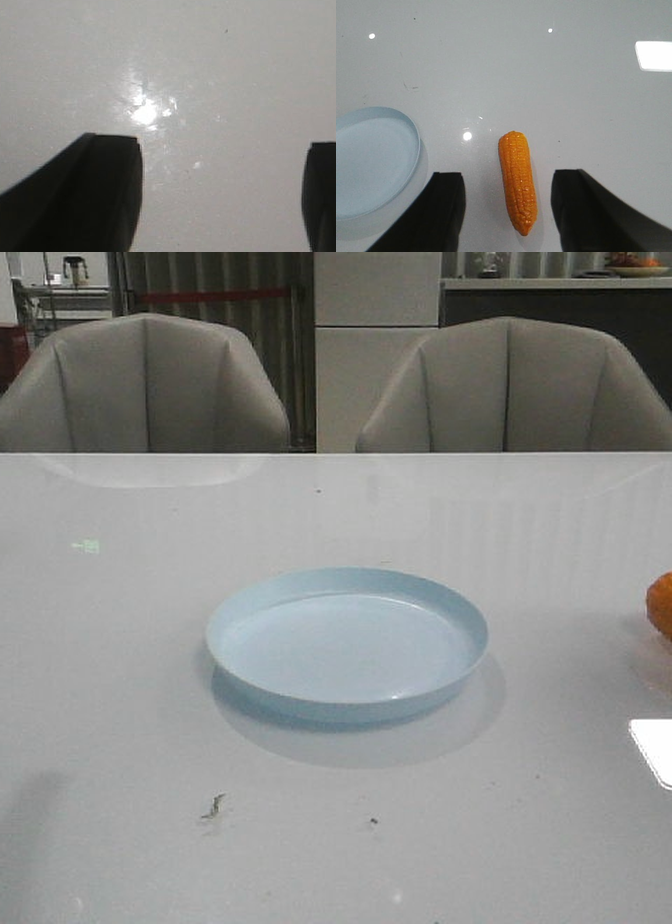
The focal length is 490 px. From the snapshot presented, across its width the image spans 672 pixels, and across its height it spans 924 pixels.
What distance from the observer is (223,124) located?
1.438 ft

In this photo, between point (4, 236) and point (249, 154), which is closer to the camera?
point (4, 236)

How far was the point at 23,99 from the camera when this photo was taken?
47.4cm

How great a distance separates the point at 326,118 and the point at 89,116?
21.0 centimetres

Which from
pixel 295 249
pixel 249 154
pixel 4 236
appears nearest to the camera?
pixel 4 236

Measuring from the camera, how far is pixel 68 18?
0.502 metres

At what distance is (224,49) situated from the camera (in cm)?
46.7

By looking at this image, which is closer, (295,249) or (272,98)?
(295,249)

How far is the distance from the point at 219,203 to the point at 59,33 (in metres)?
0.229

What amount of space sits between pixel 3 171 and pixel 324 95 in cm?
28.4

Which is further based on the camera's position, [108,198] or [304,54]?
[304,54]

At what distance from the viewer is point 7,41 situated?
50.0cm

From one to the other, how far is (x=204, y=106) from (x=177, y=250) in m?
0.122

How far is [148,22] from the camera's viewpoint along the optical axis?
1.604 feet

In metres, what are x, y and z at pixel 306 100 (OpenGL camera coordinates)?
(0.125, 0.022, -0.437)

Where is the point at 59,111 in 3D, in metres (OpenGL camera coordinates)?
(-0.097, 0.014, -0.464)

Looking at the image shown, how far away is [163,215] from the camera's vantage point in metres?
0.417

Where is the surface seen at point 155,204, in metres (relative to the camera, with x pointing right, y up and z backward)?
(-0.009, -0.063, -0.420)

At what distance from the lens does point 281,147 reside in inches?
16.69

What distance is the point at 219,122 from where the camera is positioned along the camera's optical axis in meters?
0.440

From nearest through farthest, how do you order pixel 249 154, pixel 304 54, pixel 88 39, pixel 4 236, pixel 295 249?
pixel 4 236 → pixel 295 249 → pixel 249 154 → pixel 304 54 → pixel 88 39

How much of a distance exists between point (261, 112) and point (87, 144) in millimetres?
341

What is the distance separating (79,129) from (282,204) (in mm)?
187
